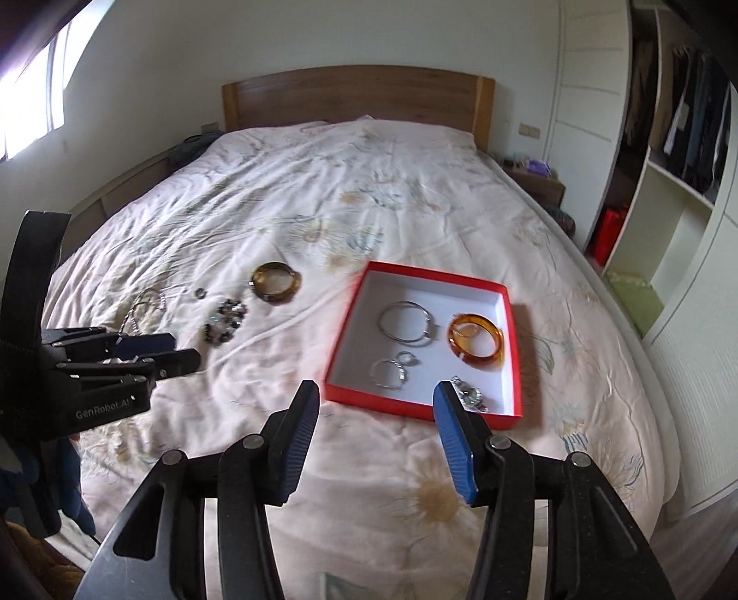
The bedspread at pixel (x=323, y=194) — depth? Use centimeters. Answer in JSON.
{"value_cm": 69.1}
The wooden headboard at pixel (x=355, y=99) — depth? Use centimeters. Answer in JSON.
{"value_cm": 145.4}
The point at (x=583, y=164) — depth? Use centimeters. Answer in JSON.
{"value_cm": 117.9}
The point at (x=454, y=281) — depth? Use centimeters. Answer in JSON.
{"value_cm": 39.7}
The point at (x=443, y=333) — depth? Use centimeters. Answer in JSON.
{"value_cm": 36.7}
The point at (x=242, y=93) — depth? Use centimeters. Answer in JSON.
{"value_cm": 138.5}
